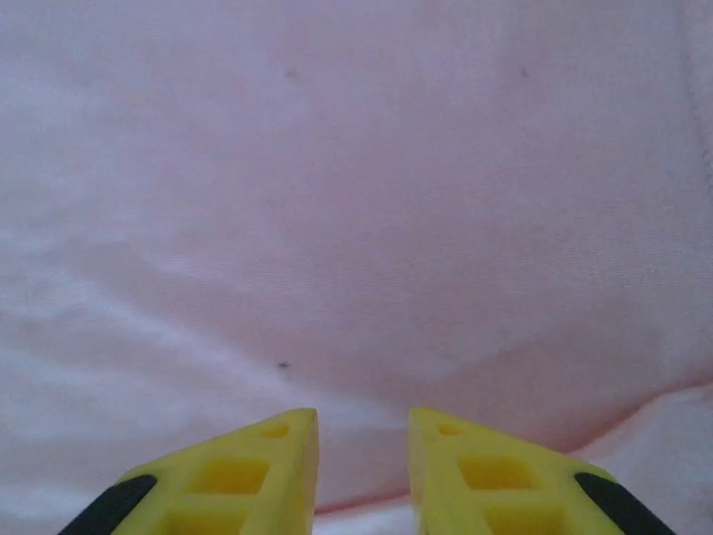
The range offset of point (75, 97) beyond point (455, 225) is 0.028m.
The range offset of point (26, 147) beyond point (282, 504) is 0.086m.
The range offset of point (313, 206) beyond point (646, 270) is 0.020m.
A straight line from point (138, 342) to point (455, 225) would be 0.106m long.
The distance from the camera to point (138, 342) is 0.139m.
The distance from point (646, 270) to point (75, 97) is 0.169m.
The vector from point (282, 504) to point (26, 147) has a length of 0.151m.
